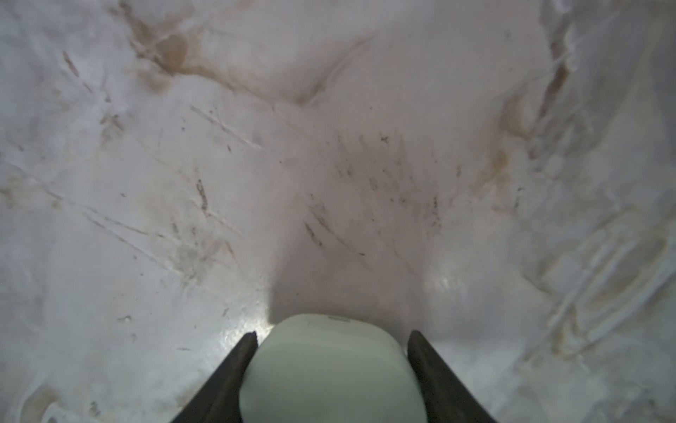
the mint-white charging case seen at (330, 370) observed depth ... 7 centimetres
